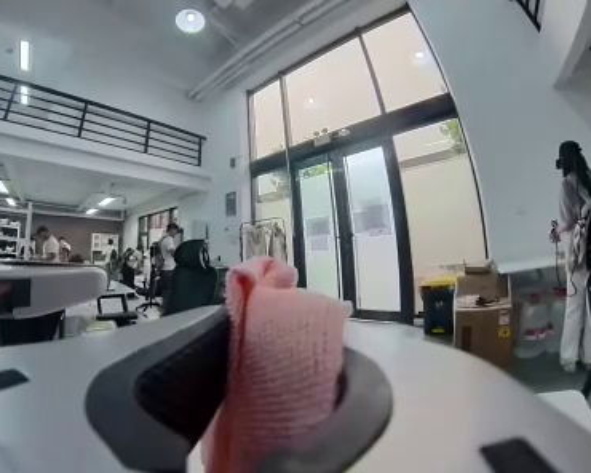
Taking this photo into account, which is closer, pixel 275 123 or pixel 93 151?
pixel 93 151

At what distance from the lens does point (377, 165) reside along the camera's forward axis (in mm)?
3202

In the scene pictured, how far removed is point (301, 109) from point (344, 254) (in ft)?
8.298

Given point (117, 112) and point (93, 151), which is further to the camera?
point (117, 112)

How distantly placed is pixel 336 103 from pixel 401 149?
130.6 cm

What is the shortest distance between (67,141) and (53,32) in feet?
8.532

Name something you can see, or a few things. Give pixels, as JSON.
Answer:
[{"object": "cloth", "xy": [272, 385]}]

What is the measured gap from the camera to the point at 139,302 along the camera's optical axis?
458.2 cm

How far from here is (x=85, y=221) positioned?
5300mm

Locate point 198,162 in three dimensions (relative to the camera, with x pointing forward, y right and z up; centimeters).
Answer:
(475.8, -208.0, 158.1)

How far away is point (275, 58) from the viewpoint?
3622mm

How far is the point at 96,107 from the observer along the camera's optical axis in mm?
2926

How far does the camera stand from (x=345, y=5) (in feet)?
9.164

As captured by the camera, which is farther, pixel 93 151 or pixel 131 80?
pixel 131 80

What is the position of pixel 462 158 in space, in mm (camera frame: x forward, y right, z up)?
(2626, 2050, 831)

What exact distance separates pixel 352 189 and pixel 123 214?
6272 millimetres

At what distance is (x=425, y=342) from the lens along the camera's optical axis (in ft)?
8.078

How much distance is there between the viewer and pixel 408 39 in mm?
2768
